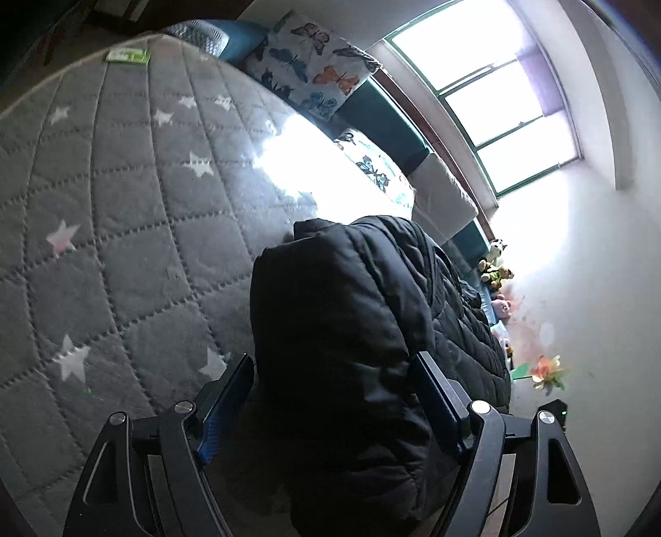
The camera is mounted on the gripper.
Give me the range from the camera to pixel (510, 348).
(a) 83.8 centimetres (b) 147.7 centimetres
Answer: (b)
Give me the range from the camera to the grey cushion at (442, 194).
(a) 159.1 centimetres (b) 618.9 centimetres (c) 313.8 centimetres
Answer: (a)
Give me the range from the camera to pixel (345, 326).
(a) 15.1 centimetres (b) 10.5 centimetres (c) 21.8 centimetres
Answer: (b)
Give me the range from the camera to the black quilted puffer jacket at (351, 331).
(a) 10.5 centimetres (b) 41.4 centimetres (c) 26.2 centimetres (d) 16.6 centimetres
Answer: (a)
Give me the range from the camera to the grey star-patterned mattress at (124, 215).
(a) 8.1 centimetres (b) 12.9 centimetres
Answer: (b)
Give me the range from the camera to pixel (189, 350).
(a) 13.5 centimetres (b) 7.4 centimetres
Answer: (a)
